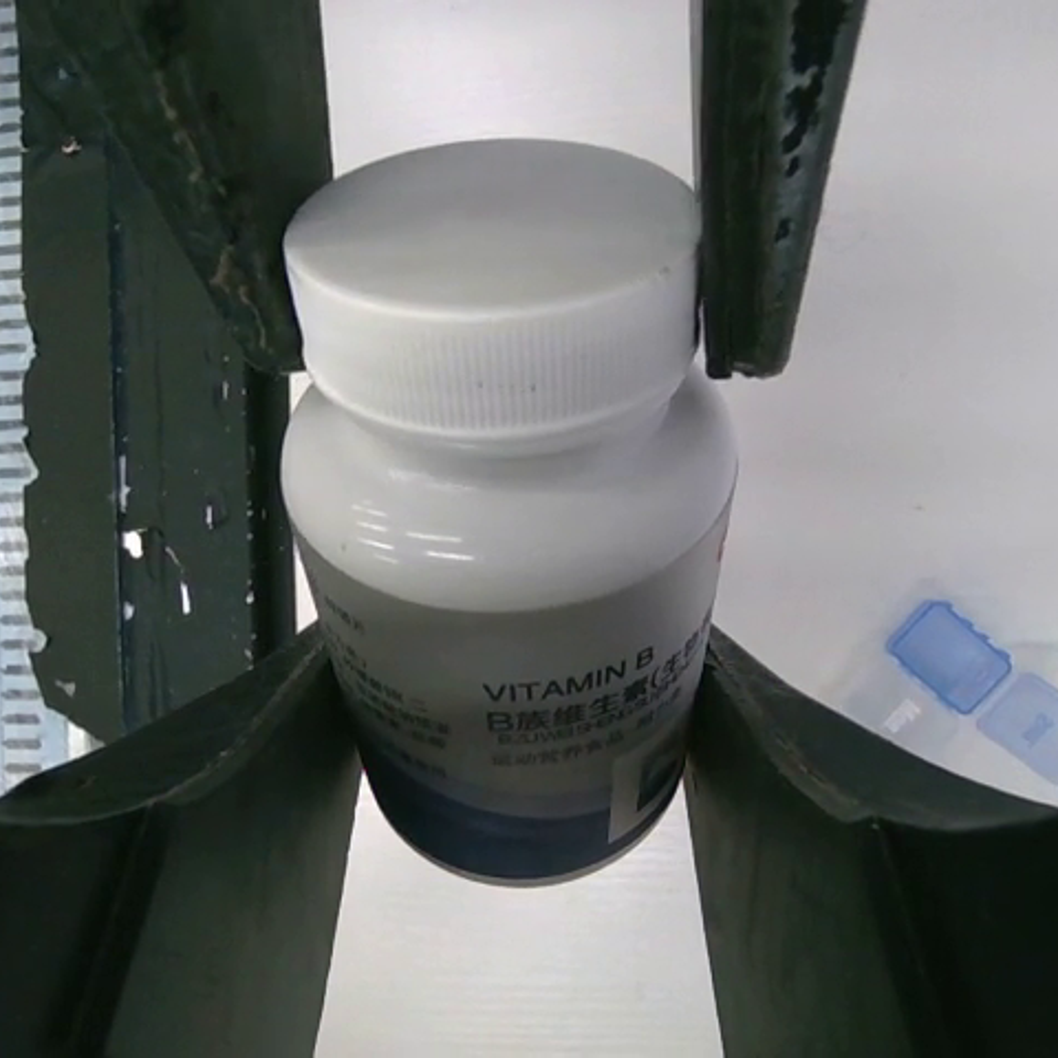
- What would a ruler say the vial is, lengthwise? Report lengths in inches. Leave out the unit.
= 3.7
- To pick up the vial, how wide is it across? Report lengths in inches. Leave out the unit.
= 1.9
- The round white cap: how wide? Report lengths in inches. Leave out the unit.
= 1.4
